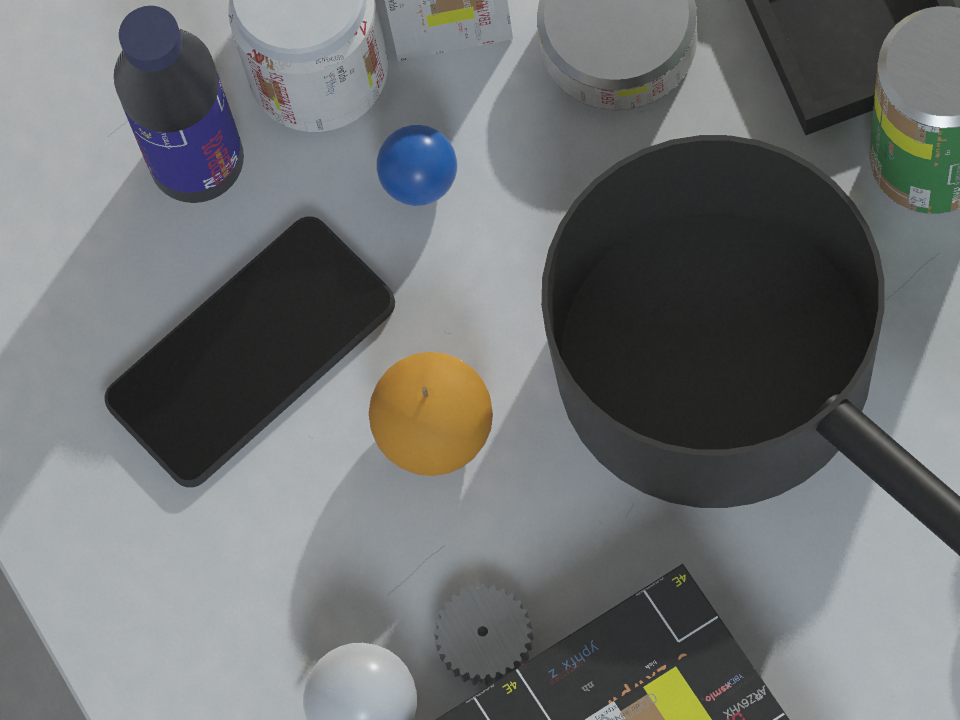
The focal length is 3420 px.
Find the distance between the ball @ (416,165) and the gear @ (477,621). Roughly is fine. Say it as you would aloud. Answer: Twenty-four centimetres.
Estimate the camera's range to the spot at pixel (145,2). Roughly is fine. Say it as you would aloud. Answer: One hundred eighty-seven centimetres.
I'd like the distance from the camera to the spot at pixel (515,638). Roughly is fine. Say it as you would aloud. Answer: One hundred seventy-two centimetres.
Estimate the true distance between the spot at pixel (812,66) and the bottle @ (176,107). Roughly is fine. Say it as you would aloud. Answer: Thirty-five centimetres.
